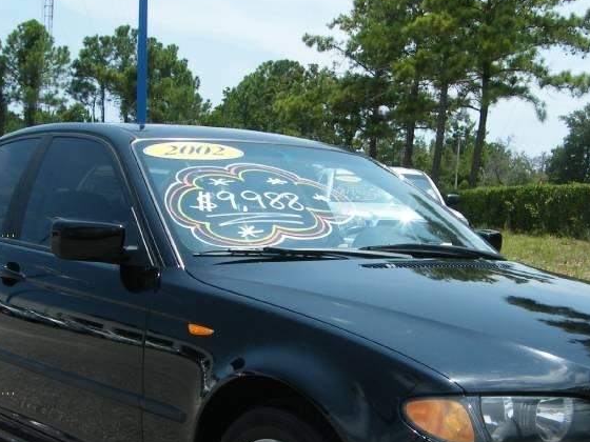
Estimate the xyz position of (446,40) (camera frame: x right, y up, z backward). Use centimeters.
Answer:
(454, 541, -2956)

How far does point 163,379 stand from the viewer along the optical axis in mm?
3138

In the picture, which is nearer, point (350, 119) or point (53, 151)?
point (53, 151)

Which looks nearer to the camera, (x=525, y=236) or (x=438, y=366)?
(x=438, y=366)

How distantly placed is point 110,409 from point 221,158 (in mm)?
1107

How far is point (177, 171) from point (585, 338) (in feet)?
5.57

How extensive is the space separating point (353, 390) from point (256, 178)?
1.49 metres

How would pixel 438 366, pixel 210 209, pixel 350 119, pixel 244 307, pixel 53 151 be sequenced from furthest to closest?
pixel 350 119 > pixel 53 151 > pixel 210 209 > pixel 244 307 > pixel 438 366

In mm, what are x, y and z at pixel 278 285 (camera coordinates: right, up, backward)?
(-51, -203, -3070)

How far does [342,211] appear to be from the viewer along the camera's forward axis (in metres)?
3.87

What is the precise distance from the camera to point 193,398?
9.85 ft

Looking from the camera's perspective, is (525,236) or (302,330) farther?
(525,236)

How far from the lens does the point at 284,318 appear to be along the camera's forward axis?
2834mm

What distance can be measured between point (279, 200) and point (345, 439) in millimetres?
1445

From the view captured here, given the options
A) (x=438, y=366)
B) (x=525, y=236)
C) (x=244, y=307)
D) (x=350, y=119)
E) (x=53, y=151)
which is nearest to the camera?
(x=438, y=366)

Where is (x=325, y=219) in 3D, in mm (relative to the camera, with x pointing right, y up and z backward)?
(116, 6, -3763)

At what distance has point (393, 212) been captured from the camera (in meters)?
4.10

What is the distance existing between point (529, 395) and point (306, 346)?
0.63 meters

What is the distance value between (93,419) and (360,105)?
35052mm

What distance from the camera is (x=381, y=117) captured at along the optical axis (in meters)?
38.3

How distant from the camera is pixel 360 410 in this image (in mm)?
2482

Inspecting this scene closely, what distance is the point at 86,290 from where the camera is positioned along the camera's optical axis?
3.56m

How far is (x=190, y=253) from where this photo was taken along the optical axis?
11.0 feet
